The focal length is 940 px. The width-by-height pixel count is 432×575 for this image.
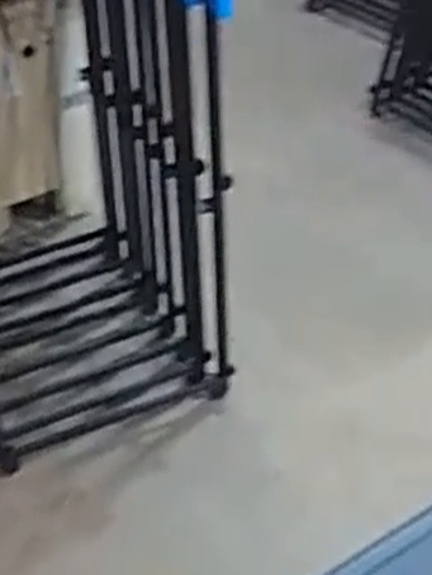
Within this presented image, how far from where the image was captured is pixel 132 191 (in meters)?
1.98

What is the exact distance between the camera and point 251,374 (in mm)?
1904

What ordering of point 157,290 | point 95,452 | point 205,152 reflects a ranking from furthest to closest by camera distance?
point 157,290 > point 95,452 > point 205,152

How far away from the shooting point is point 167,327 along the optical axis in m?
1.96

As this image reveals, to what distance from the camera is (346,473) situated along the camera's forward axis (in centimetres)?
179.0

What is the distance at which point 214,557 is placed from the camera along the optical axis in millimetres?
1663

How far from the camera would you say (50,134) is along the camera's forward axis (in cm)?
212.6

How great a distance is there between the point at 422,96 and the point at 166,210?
3.127ft

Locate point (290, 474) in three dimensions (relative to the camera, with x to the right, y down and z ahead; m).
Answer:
(0.138, 0.349, 1.790)

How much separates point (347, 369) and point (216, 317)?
29.1 centimetres

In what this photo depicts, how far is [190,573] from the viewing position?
5.349 feet

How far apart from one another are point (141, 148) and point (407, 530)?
1.44m

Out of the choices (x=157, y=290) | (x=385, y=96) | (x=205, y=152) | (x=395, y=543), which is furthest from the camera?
(x=385, y=96)

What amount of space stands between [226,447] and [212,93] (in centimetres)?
67.9

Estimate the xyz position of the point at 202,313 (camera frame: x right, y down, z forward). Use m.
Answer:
(-0.029, 0.052, 1.881)

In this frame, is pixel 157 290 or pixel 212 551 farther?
pixel 157 290

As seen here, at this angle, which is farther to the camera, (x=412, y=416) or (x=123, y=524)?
(x=412, y=416)

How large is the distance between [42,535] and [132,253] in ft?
2.23

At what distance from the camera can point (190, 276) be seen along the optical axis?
6.162ft

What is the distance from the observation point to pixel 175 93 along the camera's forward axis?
5.402ft

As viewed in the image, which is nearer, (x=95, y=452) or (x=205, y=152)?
(x=205, y=152)

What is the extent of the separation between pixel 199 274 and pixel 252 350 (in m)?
0.22

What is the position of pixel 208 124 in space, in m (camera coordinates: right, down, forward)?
(-0.014, -0.283, 1.630)
